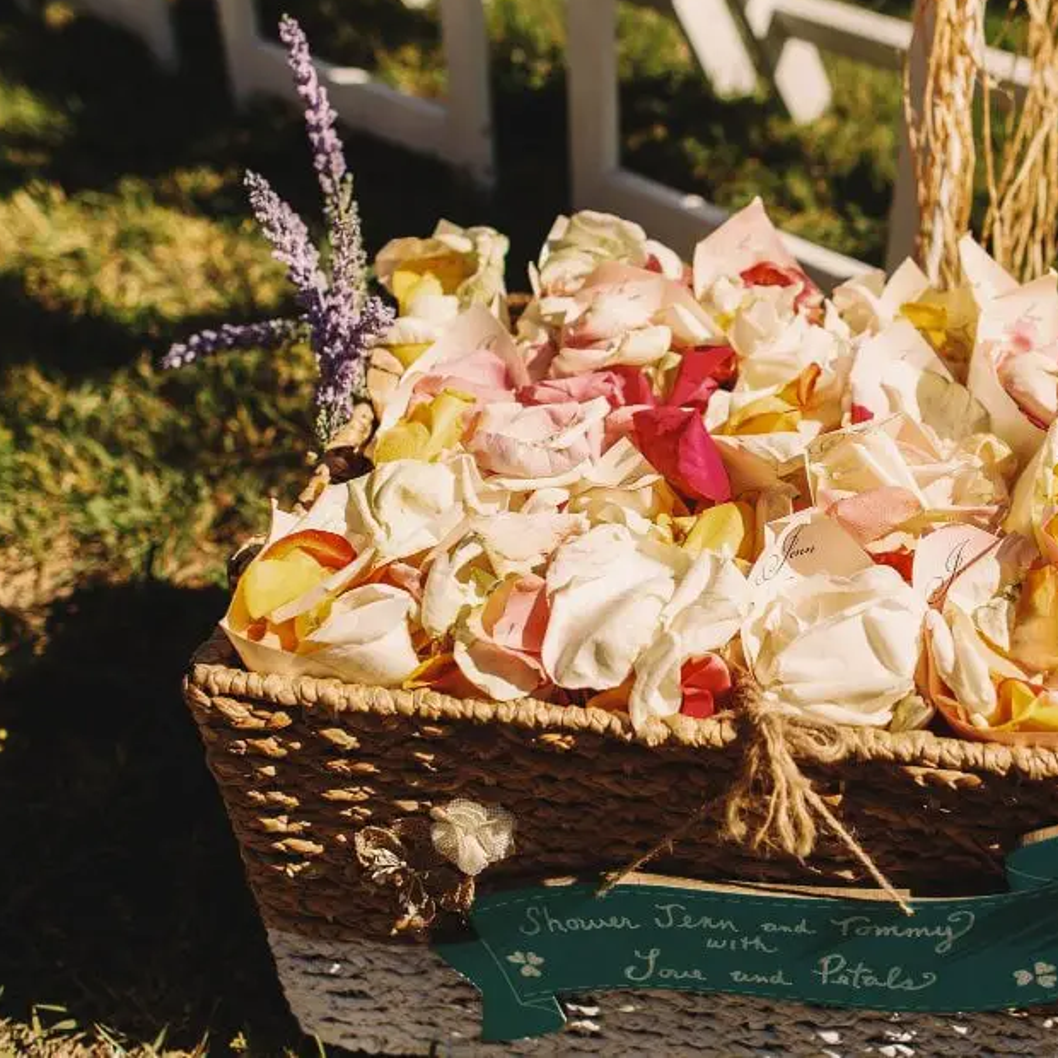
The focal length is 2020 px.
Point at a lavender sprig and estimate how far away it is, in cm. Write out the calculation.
Pixel: (292, 248)
Endpoints: (289, 16), (323, 439)
Apparent span = sqrt((323 - 289)^2 + (439 - 16)^2) = 424 px
True span: about 16.2 cm
Depth = focal length * true span / apparent span = 2020 * 16.2 / 424 = 77.2 cm
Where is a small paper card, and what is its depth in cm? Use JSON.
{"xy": [804, 941], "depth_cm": 70.6}
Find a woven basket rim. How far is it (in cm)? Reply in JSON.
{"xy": [859, 739], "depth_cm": 65.1}
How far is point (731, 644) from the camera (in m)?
0.692
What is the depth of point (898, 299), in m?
0.845
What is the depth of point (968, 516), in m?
0.749
